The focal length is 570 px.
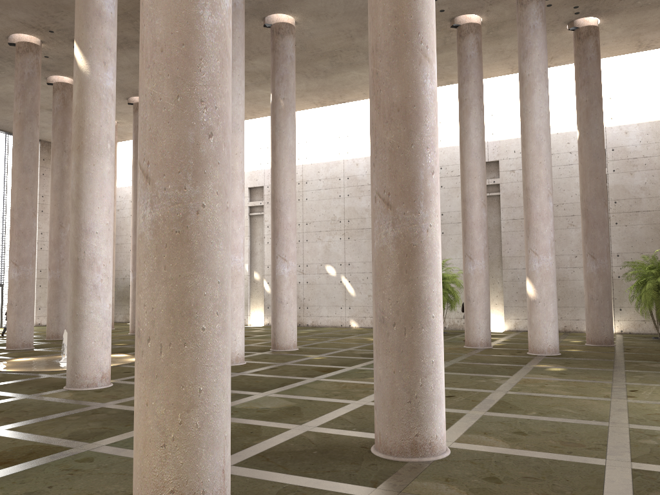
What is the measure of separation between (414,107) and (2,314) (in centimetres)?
3033

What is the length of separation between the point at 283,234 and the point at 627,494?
1343 cm

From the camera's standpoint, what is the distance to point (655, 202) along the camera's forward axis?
22017 mm

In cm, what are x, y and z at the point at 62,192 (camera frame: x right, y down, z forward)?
(-1063, -219, 2275)

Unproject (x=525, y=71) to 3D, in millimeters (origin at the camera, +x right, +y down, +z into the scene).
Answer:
(5542, -4994, 16192)

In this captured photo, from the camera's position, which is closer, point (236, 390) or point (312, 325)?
point (236, 390)

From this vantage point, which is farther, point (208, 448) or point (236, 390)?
point (236, 390)

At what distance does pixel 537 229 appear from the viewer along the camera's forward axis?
51.7 ft

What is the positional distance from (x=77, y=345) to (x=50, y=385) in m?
1.29

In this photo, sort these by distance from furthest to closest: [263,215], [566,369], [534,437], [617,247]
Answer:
[263,215], [617,247], [566,369], [534,437]

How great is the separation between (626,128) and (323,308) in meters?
15.4

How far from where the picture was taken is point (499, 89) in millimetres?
24965

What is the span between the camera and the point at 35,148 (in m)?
19.3

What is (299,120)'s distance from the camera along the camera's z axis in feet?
97.6

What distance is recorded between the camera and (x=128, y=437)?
7.15 metres

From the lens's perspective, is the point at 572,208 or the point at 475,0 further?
the point at 572,208

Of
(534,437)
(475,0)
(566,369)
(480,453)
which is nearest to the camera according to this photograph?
(480,453)

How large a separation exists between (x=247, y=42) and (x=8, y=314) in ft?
39.9

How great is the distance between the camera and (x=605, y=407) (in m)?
8.70

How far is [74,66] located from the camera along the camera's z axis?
11344 millimetres

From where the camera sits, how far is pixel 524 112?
637 inches

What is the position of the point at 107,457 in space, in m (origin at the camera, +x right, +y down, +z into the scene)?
(-2.46, 2.32, 6.32)

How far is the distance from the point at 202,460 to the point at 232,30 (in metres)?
12.5
